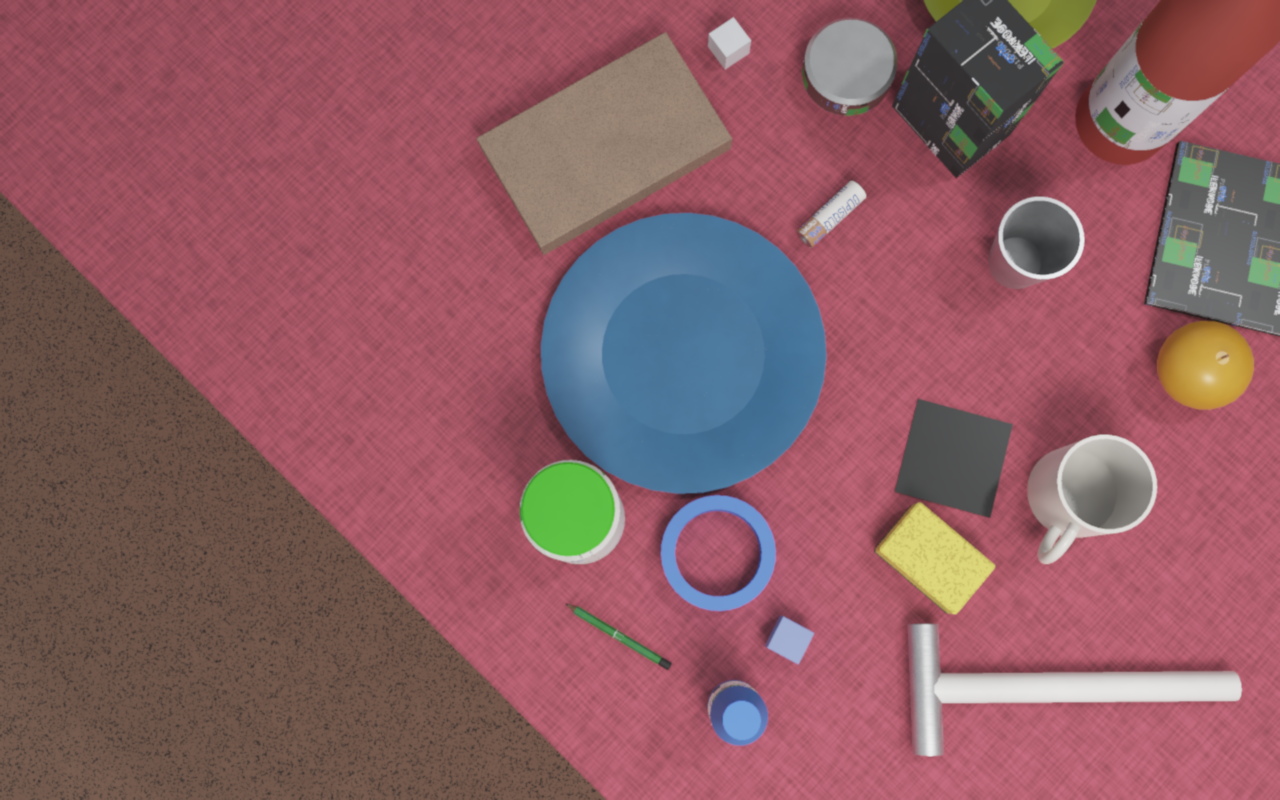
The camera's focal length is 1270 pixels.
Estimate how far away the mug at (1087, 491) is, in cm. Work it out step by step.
Actual span ~ 10.5 cm
Opposite edges: (1034, 514), (1150, 464)
Apparent span = sqrt((1150 - 1034)**2 + (514 - 464)**2) = 126 px
Depth = focal length * actual span / apparent span = 1270 * 10.5 / 126 = 105.8 cm
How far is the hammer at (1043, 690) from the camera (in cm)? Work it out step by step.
Actual span ~ 28.0 cm
Opposite edges: (910, 690), (1240, 690)
Apparent span = 1240 - 910 = 330 px
Depth = focal length * actual span / apparent span = 1270 * 28.0 / 330 = 107.8 cm
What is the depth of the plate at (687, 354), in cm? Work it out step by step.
Actual span ~ 25.6 cm
Opposite edges: (557, 290), (810, 416)
Apparent span = sqrt((810 - 557)**2 + (416 - 290)**2) = 283 px
Depth = focal length * actual span / apparent span = 1270 * 25.6 / 283 = 114.9 cm
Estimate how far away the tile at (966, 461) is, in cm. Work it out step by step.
Actual span ~ 8.7 cm
Opposite edges: (906, 446), (1001, 470)
Apparent span = sqrt((1001 - 906)**2 + (470 - 446)**2) = 98 px
Depth = focal length * actual span / apparent span = 1270 * 8.7 / 98 = 112.7 cm
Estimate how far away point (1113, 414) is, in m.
1.15
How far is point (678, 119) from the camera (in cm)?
116.6
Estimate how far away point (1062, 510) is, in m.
1.05
